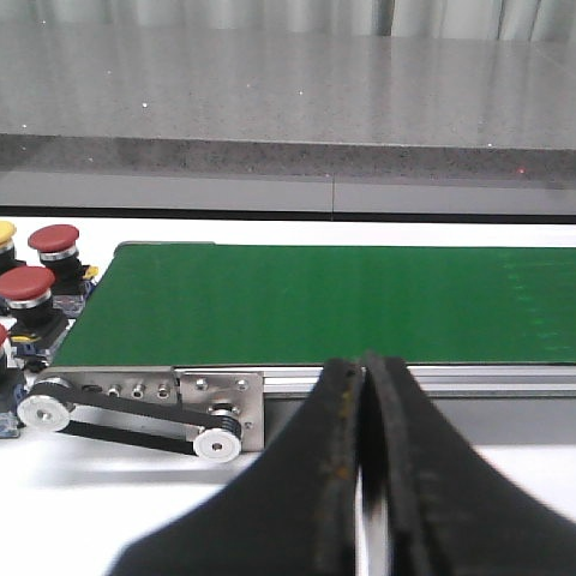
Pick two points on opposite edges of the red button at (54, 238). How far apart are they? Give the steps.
True span ≈ 3.7 cm
Edges: (29, 238), (77, 238)
Apparent span = 77 - 29 = 48 px
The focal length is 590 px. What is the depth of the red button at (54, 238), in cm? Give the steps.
Distance from the camera = focal length * true span / apparent span = 590 * 3.7 / 48 = 45.5 cm
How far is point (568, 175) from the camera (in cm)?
65.3
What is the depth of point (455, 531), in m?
0.06
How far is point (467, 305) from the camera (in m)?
0.42
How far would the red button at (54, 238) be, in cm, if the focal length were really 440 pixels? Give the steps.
Distance from the camera = focal length * true span / apparent span = 440 * 3.7 / 48 = 33.9 cm
